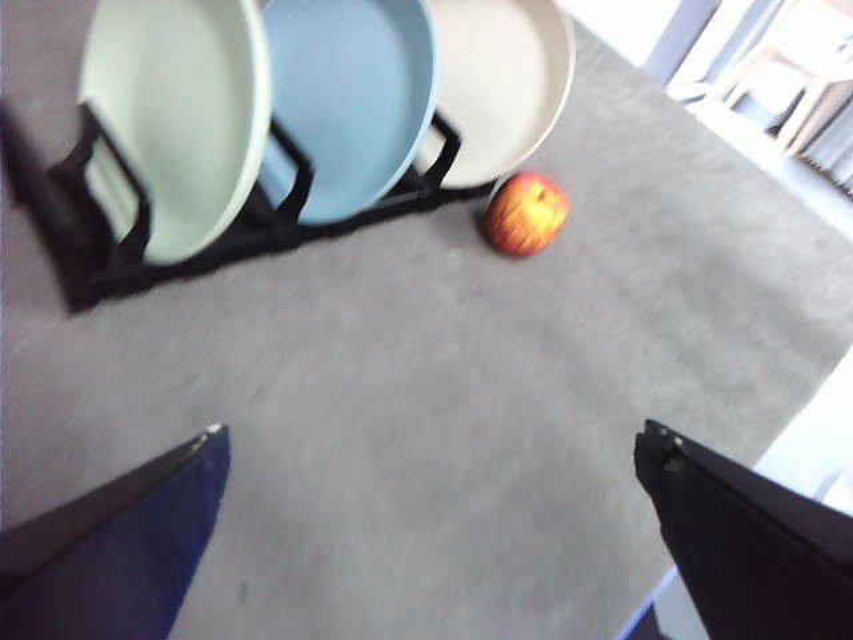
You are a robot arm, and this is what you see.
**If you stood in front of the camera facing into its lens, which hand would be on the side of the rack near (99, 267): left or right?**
right

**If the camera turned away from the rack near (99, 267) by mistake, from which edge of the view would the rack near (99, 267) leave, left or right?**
left

